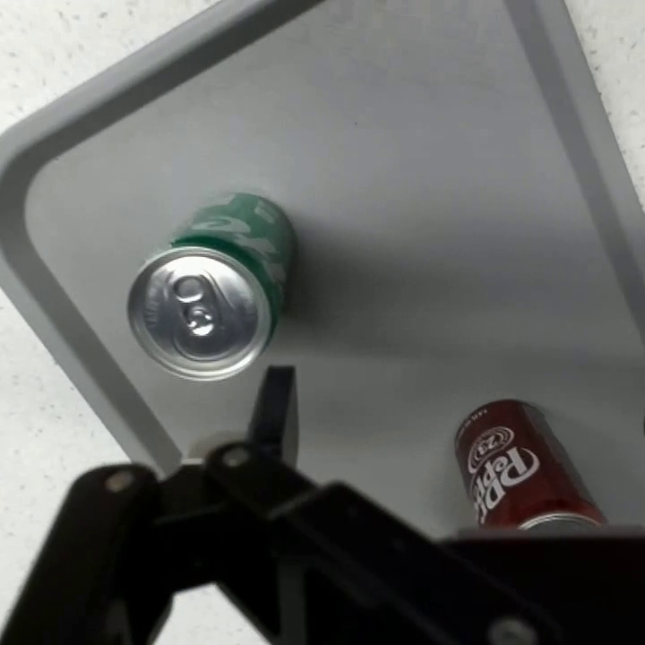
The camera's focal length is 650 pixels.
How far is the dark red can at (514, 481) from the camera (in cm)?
33.1
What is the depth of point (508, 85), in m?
0.316
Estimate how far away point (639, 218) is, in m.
0.323
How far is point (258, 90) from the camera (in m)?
0.317
